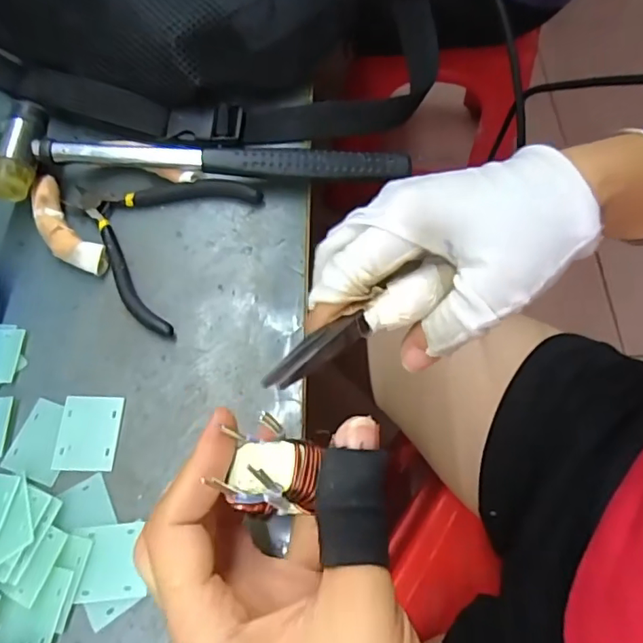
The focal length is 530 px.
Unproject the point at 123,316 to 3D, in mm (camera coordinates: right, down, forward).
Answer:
(-110, -4, 294)

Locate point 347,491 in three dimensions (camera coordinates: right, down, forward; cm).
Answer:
(0.8, 5.4, 18.2)

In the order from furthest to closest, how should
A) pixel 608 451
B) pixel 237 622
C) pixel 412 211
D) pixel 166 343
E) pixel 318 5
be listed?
pixel 608 451 > pixel 318 5 > pixel 166 343 > pixel 412 211 > pixel 237 622

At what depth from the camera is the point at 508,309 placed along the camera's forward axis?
21.4cm

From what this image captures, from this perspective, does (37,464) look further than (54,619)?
Yes

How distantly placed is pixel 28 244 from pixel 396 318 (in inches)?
9.10

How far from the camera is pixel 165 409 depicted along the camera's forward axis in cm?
27.3

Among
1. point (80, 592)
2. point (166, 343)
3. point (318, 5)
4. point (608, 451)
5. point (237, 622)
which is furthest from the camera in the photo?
point (608, 451)

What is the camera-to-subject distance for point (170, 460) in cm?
26.5

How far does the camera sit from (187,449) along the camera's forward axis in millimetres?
267

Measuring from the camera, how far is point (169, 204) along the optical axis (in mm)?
322

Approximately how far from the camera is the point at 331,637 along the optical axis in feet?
0.55

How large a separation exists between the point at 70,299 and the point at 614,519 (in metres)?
0.34

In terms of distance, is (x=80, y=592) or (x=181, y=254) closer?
(x=80, y=592)

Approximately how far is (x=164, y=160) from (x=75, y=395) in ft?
0.47

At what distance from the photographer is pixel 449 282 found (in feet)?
0.74

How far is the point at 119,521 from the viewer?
0.832 ft

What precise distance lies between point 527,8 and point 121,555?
805mm

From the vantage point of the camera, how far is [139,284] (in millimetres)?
300

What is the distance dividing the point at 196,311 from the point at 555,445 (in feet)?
1.00

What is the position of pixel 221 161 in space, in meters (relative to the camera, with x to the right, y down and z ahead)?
(-0.061, -0.097, 0.309)

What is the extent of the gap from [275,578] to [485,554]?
0.34 metres

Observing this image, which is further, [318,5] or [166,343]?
[318,5]
